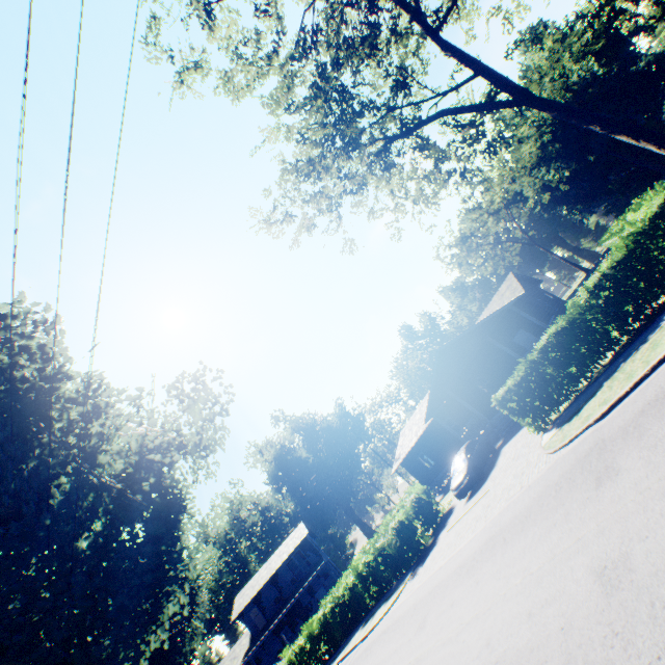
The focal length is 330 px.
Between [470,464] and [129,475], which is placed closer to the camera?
[129,475]

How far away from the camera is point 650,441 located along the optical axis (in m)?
6.36

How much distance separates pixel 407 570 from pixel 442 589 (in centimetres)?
854

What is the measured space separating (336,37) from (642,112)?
5040cm

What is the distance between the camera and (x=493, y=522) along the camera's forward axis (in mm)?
11336

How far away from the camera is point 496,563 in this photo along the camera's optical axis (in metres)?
8.77

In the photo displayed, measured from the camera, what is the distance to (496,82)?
1434cm

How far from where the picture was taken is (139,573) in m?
13.2

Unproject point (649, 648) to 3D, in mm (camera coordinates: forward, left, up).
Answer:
(3635, -3470, -3459)

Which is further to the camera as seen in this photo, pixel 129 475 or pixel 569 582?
pixel 129 475

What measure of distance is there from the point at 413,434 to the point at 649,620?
1204 inches

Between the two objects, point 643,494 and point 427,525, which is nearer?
point 643,494

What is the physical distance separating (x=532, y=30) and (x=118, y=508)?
74352 millimetres

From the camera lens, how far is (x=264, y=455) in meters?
77.1

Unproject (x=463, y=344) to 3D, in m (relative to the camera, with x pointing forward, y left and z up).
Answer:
(23.30, -9.21, -0.84)

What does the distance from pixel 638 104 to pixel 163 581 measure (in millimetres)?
66538

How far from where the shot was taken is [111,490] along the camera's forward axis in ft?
38.2

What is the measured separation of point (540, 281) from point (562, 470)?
1167 inches

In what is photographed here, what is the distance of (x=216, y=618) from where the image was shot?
232ft

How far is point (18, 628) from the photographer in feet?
40.5

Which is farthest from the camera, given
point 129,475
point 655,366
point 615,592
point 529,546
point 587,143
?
point 587,143

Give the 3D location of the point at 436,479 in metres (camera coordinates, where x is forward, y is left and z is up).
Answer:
(32.25, -10.13, -14.26)

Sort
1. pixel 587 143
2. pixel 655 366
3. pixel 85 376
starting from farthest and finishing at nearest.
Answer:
1. pixel 587 143
2. pixel 85 376
3. pixel 655 366
